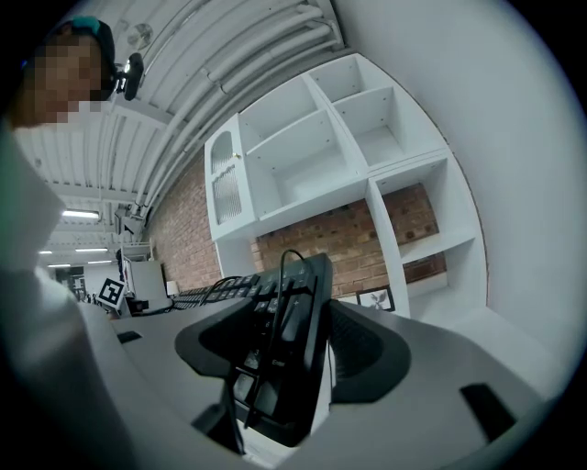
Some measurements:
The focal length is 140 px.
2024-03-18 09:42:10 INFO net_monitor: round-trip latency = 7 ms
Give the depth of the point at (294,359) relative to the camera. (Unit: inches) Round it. 3
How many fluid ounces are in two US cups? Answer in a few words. 16 fluid ounces
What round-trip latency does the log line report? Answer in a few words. 7 ms
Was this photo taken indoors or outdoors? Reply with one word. Indoors
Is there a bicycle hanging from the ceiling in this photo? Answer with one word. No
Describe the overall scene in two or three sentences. A wide-angle view shows a large room with white pipes and beams overhead and a brick wall behind white cabinets and open shelves. Black gripper fingers and dark equipment with cables are in the foreground above a pale surface. A person wearing a head-mounted device is partly visible on the left, with their face pixelated.
